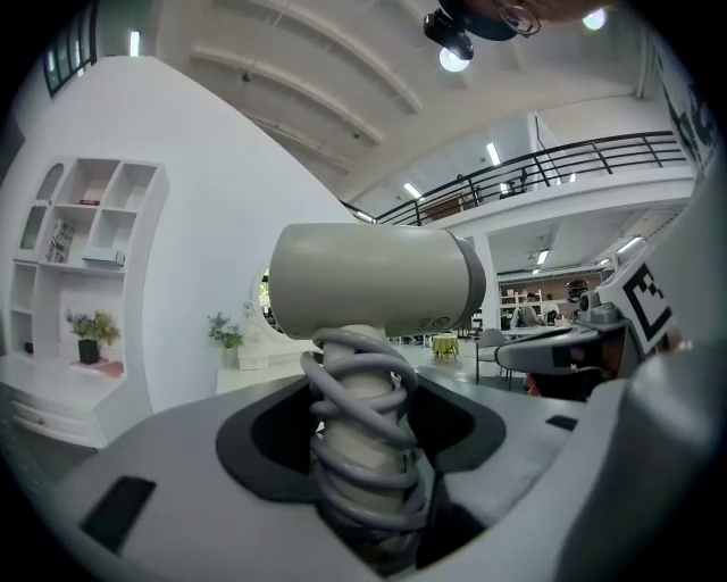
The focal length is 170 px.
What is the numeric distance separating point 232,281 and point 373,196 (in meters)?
5.63

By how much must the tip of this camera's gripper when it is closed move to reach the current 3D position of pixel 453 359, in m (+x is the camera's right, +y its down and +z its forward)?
(2.250, 1.639, 3.702)

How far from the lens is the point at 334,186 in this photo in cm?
532.2

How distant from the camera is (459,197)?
9.662ft

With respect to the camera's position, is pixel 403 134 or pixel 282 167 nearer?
pixel 282 167

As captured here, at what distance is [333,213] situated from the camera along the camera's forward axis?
158.5 centimetres

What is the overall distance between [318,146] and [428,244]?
586.4 centimetres

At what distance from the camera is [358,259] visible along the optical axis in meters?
0.07

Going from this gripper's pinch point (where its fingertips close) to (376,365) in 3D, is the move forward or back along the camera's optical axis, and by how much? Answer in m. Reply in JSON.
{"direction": "back", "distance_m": 0.045}

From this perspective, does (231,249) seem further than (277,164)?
No

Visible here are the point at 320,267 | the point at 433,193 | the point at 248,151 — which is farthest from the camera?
the point at 433,193

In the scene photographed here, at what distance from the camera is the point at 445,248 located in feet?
0.27

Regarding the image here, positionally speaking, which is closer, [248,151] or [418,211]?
[248,151]

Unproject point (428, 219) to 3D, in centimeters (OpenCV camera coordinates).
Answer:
(147.3, -160.2, 353.1)

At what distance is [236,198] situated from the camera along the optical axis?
0.97 meters

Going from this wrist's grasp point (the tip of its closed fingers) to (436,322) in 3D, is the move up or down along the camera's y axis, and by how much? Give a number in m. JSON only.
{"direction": "up", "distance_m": 0.036}

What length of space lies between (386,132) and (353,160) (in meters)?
1.34

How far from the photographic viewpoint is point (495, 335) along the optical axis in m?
2.14

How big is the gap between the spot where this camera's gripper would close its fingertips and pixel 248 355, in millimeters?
1070

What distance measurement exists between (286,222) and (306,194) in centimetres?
36.1

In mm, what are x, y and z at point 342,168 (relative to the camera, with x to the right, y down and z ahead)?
(-640, -3894, 4744)

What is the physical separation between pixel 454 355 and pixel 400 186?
5.25 metres

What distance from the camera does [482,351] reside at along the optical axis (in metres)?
2.12

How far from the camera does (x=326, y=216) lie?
1519 millimetres

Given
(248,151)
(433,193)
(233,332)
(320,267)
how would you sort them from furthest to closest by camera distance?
1. (433,193)
2. (248,151)
3. (233,332)
4. (320,267)

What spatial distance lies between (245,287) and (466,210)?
3.40 metres

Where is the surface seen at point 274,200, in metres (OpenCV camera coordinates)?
(-0.692, -0.715, 1.169)
